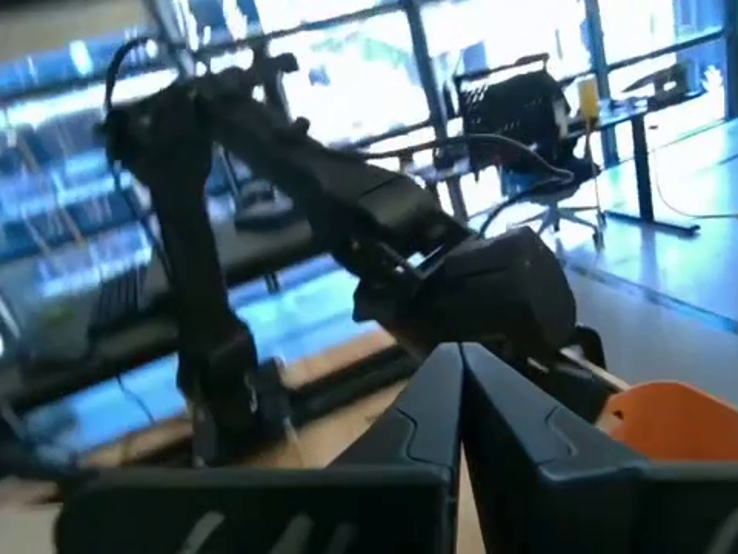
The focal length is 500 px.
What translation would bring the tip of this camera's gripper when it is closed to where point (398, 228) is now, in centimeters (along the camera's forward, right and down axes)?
(24.1, 0.1, -5.2)

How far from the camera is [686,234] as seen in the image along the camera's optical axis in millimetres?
2751

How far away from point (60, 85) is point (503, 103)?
2605 mm

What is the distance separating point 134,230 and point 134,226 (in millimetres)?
20

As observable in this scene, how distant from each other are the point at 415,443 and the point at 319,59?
3.752 metres

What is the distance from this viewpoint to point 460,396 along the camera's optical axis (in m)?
0.079

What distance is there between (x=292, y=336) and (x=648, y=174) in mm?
2445

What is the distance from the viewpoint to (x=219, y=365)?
0.575 meters

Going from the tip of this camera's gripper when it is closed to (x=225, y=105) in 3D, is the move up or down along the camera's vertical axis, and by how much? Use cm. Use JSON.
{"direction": "up", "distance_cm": 15.2}

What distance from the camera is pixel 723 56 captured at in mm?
4366

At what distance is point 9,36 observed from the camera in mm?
2848

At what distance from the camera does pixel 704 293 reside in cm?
216.1

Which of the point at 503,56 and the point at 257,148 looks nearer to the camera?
the point at 257,148

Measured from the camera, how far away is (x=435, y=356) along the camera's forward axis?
0.318ft

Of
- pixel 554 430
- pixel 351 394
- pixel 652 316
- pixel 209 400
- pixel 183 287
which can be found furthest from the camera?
pixel 652 316

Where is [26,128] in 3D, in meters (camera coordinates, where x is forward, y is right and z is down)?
(3.132, -2.015, -0.879)

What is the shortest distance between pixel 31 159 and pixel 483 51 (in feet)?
10.123

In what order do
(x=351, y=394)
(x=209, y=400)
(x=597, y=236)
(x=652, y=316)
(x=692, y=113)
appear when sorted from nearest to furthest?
(x=209, y=400) → (x=351, y=394) → (x=652, y=316) → (x=597, y=236) → (x=692, y=113)

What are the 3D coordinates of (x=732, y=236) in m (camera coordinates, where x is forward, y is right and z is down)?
(2.576, 2.024, -0.228)

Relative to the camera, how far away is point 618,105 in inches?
106.59

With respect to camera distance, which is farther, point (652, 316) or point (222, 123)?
point (652, 316)

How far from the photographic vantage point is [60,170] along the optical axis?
10.602 ft

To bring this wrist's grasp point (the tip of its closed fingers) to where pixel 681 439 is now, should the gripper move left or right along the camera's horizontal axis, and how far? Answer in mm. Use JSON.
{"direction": "right", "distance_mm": 243}

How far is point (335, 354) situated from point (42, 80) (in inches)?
126.54

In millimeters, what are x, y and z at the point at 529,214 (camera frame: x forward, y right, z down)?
(3474, 1153, -446)

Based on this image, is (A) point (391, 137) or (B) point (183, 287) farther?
(A) point (391, 137)

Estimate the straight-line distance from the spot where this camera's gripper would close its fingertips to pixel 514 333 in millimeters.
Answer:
246
